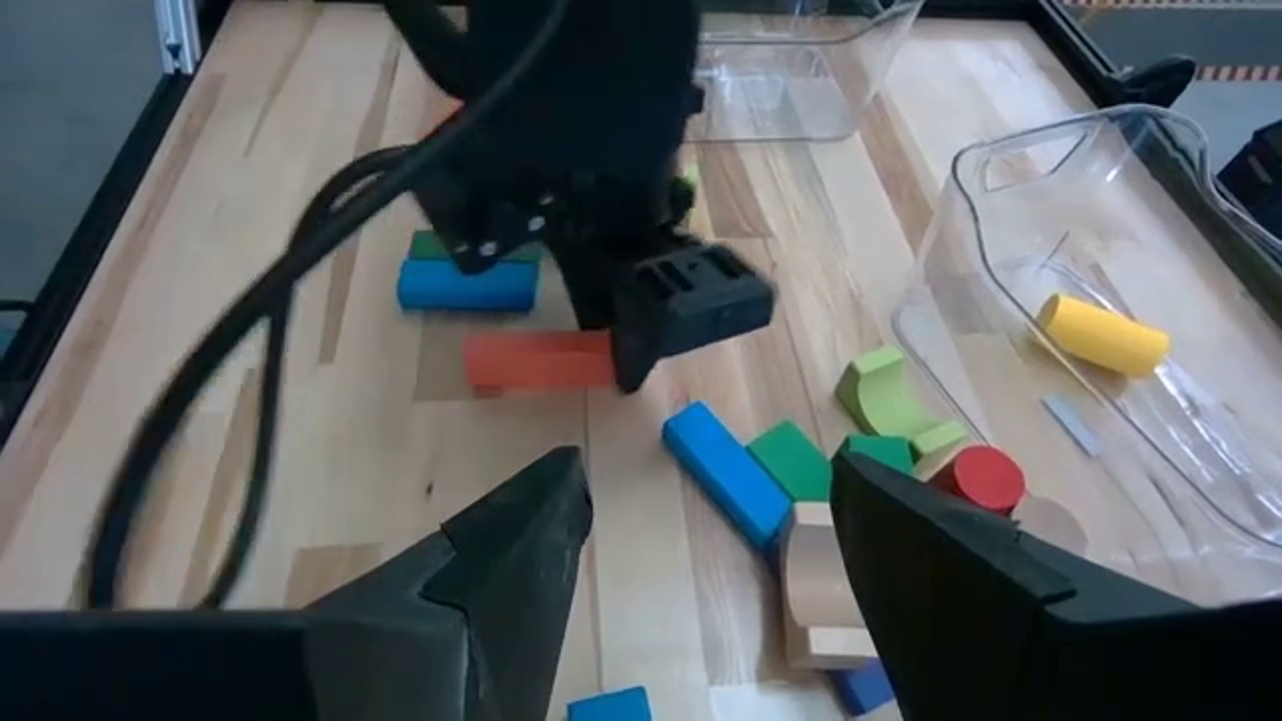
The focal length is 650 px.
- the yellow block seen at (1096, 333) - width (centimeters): 2.9
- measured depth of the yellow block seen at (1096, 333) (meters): 0.362
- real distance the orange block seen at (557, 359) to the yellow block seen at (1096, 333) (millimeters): 302
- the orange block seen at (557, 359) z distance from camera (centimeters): 33.3
